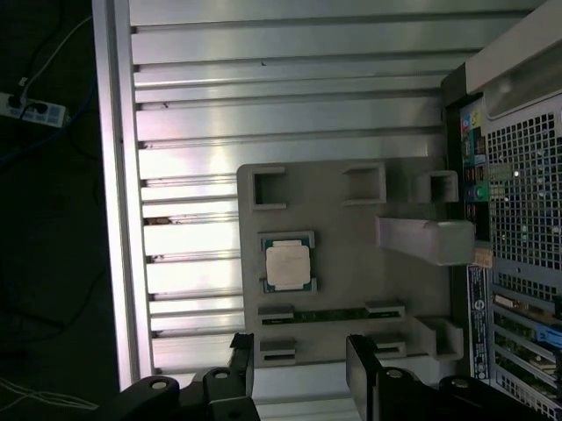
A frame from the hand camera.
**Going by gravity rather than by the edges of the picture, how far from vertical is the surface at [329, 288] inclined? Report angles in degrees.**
90 deg

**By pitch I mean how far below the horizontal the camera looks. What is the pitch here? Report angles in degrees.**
88 deg

